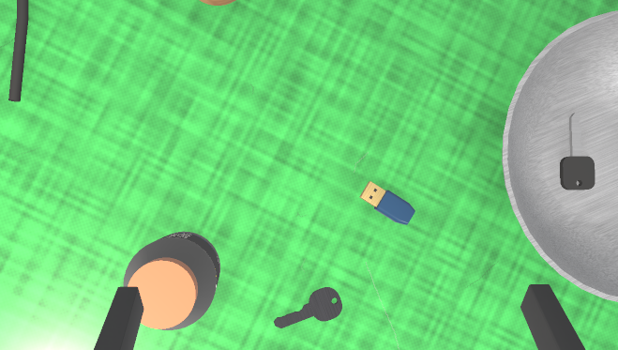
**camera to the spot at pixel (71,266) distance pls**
31.9 centimetres

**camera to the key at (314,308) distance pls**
33.4 centimetres

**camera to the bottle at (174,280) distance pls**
23.3 centimetres

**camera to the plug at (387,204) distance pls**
33.7 centimetres

